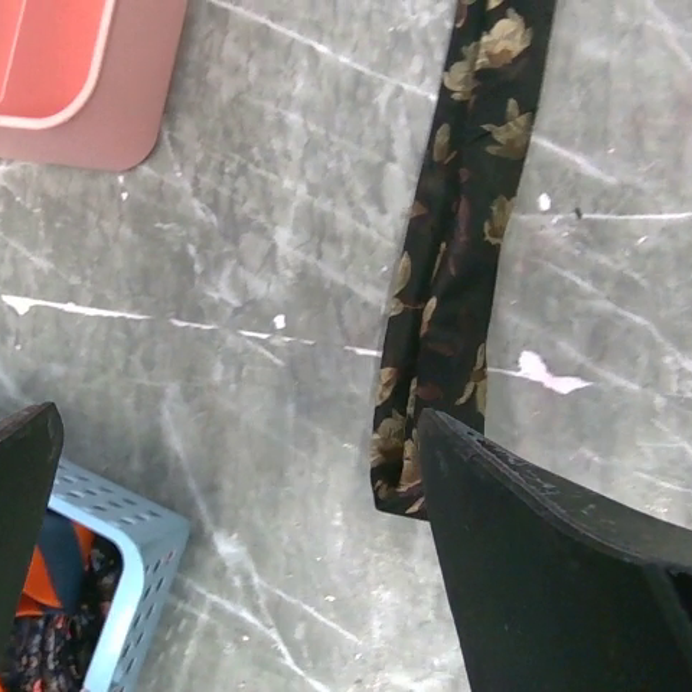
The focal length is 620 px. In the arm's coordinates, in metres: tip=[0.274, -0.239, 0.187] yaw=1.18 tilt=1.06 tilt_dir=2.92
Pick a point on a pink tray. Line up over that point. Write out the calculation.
Pink tray: at (85, 130)
Going straight down, the gripper lands at: (349, 433)
Offset right in the picture: about -0.116 m
Offset up in the picture: about 0.143 m
Picture right, in the arm's axes = (cos(yaw), sin(yaw)) = (cos(1.18), sin(1.18)) = (0.381, 0.925)
Picture up, in the arm's axes = (-sin(yaw), cos(yaw)) = (-0.925, 0.381)
Move = offset right * picture right + offset up * picture up = -0.116 * (0.381, 0.925) + 0.143 * (-0.925, 0.381) = (-0.176, -0.053) m
Goal = tip + move = (0.274, -0.239) + (-0.176, -0.053) = (0.098, -0.292) m
Distance to move = sqrt((-0.176)^2 + (-0.053)^2) = 0.184 m
Lined up before moving (within 0.02 m)? 0.184 >= 0.02, so no
